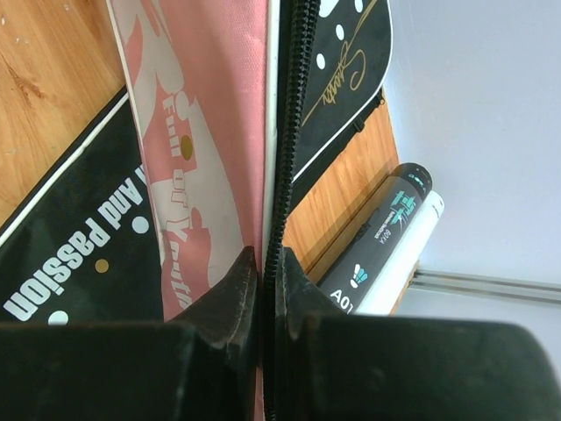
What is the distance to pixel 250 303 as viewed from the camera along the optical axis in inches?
3.49

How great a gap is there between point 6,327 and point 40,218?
0.21m

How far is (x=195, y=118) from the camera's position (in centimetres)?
15.5

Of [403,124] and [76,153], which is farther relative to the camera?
[403,124]

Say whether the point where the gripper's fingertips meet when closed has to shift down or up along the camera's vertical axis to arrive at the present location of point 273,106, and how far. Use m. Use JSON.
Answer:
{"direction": "up", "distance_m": 0.046}

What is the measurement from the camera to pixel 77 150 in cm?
22.7

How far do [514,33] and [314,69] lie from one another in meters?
0.29

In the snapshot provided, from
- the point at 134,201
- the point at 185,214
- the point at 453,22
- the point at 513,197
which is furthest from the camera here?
the point at 513,197

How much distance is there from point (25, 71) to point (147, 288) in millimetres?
154

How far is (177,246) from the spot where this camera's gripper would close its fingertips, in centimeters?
7.7

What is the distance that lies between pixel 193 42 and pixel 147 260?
167 mm

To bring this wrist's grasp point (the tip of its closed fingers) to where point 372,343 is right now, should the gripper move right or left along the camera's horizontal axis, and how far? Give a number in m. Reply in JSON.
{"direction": "right", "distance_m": 0.020}

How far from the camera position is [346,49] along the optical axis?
1.629 feet

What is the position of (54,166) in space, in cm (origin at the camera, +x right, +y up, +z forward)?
(-13.6, 2.7, 22.0)

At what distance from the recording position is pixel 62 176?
8.66 inches

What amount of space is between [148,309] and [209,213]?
0.13 m

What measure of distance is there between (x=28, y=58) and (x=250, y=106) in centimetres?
18.5

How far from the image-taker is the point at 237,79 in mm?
114

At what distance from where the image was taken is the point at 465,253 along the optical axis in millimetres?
729

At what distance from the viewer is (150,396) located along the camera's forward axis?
0.03 meters

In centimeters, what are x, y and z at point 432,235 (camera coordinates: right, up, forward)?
(29.7, -4.9, 74.7)

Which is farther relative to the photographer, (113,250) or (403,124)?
(403,124)

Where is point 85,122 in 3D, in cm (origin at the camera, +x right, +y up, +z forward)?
(-12.9, 5.8, 24.3)

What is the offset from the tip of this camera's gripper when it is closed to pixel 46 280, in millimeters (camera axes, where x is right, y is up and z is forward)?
(-121, -23, 59)

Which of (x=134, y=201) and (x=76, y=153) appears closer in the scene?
(x=76, y=153)

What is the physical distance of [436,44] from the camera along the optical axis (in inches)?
22.35

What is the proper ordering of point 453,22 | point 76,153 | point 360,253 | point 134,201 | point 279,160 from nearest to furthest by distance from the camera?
1. point 279,160
2. point 76,153
3. point 134,201
4. point 360,253
5. point 453,22
